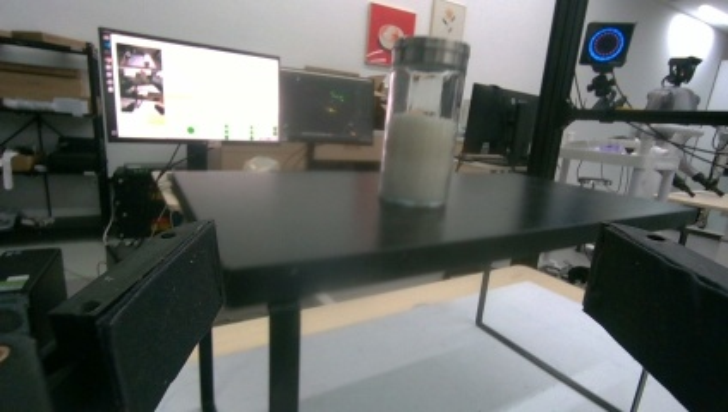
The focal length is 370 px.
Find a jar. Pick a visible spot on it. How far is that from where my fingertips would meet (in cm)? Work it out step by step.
Where the fingertips would meet: pixel (396, 232), depth ≈ 11.4 cm
Jar: pixel (431, 59), depth ≈ 21.8 cm
Forward = object depth − fingertip depth = 21.8 − 11.4 = 10.4 cm
Right of the fingertips ≈ 3.0 cm
Down from the fingertips ≈ -9.4 cm
Total distance = √(forward² + right² + down²) = √(10.4² + 3.0² + (-9.4)²) = 14.3 cm
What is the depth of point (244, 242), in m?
0.153
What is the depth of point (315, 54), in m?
2.965
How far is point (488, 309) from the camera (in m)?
0.562
